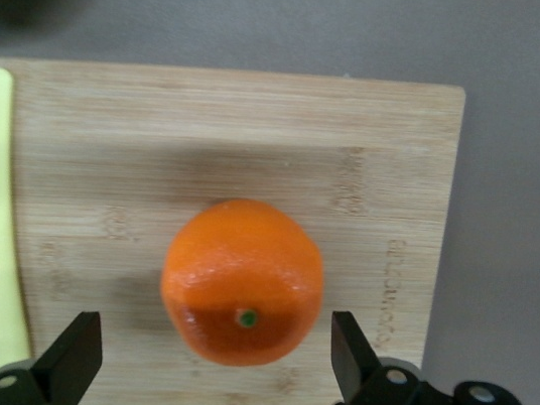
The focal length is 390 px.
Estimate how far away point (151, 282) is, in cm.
21.3
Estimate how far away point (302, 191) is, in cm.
20.6
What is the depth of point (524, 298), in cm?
24.0
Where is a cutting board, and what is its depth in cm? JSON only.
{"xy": [125, 148], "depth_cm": 19.9}
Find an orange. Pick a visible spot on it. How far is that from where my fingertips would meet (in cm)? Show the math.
Where the fingertips would meet: at (217, 320), depth ≈ 16.4 cm
Orange: at (242, 284), depth ≈ 15.7 cm
Ahead = object depth − fingertip depth = 15.7 − 16.4 = -0.7 cm
Right of the fingertips ≈ 1.0 cm
Down from the fingertips ≈ -1.7 cm
Straight-line distance = √(ahead² + right² + down²) = √((-0.7)² + 1.0² + (-1.7)²) = 2.1 cm
